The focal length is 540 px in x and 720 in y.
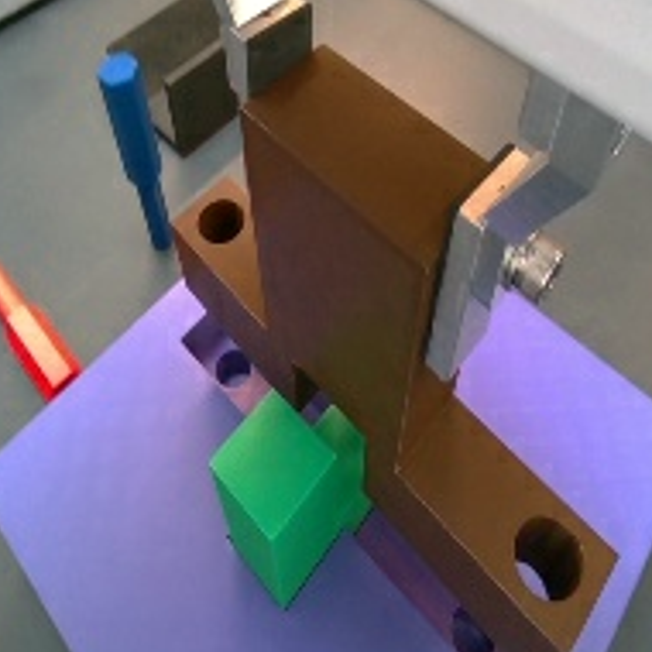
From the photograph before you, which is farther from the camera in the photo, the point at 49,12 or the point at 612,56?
the point at 49,12

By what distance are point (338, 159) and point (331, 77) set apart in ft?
0.084

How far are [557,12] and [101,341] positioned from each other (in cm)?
31.7

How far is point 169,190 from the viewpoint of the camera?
396 millimetres

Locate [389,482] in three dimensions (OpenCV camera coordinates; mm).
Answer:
(22, 40, 181)

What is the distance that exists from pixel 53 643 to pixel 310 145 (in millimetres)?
226

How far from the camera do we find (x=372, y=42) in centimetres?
48.2

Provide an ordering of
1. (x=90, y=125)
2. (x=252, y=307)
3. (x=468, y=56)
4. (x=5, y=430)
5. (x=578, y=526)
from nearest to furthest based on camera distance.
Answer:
(x=578, y=526), (x=252, y=307), (x=5, y=430), (x=90, y=125), (x=468, y=56)

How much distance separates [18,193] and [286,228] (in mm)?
329

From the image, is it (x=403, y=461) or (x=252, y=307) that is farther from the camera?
(x=252, y=307)

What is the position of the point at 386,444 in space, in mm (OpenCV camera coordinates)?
(19, 28, 170)

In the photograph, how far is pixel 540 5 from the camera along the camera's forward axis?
0.067 m

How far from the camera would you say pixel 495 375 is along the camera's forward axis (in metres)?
0.255

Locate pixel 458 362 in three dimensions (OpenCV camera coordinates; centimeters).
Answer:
(3.3, 0.7, 13.5)

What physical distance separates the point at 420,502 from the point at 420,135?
0.282 feet

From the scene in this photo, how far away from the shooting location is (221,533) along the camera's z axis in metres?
0.220

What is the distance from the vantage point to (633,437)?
0.239 meters

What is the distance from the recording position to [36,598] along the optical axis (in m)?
0.259

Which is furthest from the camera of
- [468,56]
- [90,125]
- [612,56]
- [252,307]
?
[468,56]

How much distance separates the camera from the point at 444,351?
0.133 metres

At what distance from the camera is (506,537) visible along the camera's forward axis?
16.3cm

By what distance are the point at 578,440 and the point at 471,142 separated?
231 mm

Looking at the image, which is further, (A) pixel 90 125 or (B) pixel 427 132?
(A) pixel 90 125
